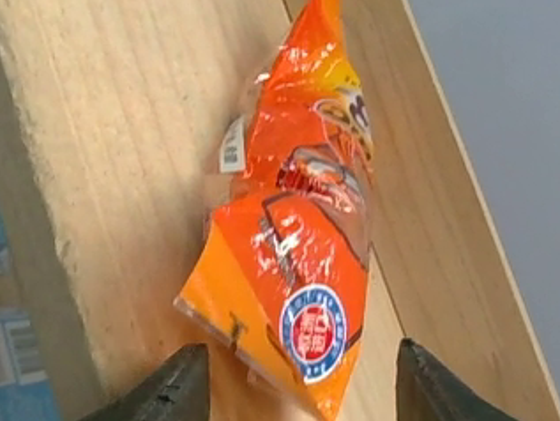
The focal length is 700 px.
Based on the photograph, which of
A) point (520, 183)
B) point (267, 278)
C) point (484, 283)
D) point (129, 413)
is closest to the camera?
point (129, 413)

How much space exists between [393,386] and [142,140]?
0.142 meters

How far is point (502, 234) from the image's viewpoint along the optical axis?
0.445 meters

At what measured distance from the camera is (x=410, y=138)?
0.300m

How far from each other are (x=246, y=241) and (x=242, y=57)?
12.3 centimetres

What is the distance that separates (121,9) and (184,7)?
0.041 metres

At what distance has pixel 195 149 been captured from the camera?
203mm

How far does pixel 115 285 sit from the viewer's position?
15.0 centimetres

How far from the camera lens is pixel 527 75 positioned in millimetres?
449

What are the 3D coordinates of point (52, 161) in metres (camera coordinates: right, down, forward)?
(-0.048, -0.010, 0.149)

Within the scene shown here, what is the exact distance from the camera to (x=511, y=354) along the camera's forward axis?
0.277 metres

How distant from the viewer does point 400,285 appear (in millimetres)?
299

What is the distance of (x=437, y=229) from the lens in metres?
0.293

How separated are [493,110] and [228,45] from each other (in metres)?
0.257

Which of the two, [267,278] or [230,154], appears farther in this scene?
[230,154]

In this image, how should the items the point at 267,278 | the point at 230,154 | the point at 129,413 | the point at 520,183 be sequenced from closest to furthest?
the point at 129,413, the point at 267,278, the point at 230,154, the point at 520,183

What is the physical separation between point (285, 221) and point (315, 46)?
10.5 cm

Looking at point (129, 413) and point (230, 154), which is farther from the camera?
point (230, 154)

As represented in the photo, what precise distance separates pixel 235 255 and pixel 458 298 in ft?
0.528

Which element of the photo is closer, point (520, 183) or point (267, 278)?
point (267, 278)

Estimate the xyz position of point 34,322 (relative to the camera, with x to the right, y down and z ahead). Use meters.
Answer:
(-0.050, 0.023, 0.143)

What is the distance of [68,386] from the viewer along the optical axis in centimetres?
13.9

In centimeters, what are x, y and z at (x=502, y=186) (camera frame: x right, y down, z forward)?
(14.5, -1.5, 44.9)
